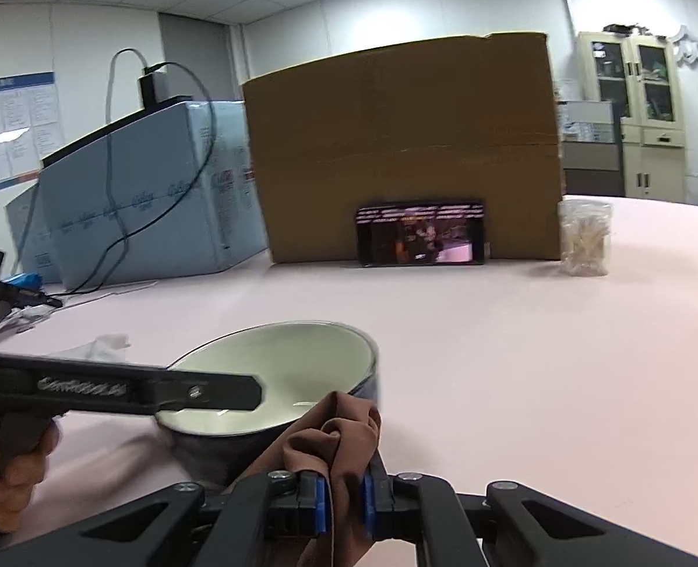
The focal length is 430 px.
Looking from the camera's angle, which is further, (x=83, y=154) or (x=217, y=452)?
(x=83, y=154)

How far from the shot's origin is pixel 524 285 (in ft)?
1.422

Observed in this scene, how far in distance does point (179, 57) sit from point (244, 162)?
377.7cm

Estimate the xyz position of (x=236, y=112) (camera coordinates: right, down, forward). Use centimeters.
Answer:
(-19.1, -30.4, 70.6)

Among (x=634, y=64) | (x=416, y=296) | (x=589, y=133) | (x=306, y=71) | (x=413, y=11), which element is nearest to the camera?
(x=416, y=296)

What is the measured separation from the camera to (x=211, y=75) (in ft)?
13.107

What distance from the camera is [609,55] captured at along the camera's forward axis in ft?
9.356

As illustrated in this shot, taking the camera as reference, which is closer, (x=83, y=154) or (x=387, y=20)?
(x=83, y=154)

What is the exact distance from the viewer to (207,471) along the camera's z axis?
16.0 cm

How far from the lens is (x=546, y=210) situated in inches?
19.34

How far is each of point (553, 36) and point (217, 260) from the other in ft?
13.307

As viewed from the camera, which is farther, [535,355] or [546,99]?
[546,99]

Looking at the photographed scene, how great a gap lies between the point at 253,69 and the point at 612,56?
11.949ft

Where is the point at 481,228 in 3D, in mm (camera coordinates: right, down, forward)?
(161, -71, 515)

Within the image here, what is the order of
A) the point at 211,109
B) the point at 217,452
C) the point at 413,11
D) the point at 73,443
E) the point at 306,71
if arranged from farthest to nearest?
the point at 413,11 → the point at 211,109 → the point at 306,71 → the point at 73,443 → the point at 217,452

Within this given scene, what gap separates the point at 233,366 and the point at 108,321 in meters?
0.404

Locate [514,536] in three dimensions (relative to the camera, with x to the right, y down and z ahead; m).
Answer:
(0.030, 0.045, 0.065)

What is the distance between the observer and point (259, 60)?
4.394 metres

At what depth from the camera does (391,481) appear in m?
0.099

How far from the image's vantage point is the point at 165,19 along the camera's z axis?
132.16 inches

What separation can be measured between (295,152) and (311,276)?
0.178 meters

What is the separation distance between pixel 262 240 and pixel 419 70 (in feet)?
1.394

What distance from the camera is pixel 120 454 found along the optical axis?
0.781 feet
